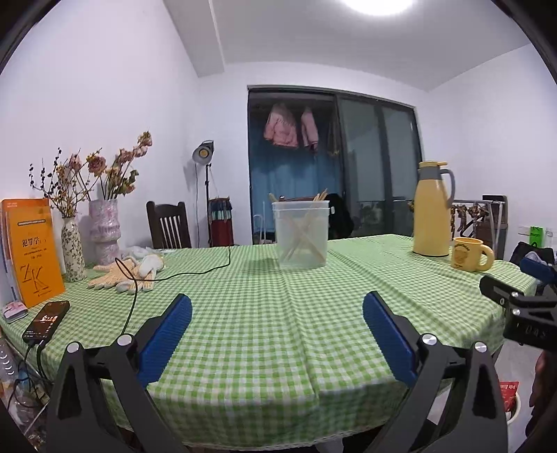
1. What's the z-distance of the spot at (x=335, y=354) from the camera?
That's 8.2 in.
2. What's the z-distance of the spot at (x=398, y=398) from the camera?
That's 5.9 in.
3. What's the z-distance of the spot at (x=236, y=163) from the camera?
That's 83.3 in.
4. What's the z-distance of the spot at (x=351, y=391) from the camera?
That's 5.9 in.
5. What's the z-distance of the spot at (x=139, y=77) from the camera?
That's 31.2 in.
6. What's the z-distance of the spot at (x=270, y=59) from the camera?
That's 77.9 in.
